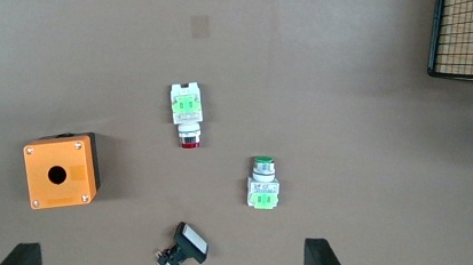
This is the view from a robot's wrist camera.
- Relative to my gripper, is the orange box located at (61, 167) on the left or the right?
- left
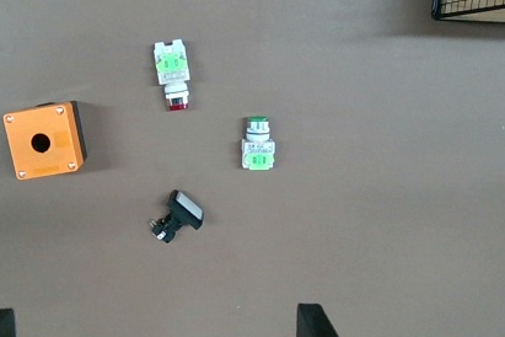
- Relative to my gripper, is the orange box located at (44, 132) on the left or the right?
- left
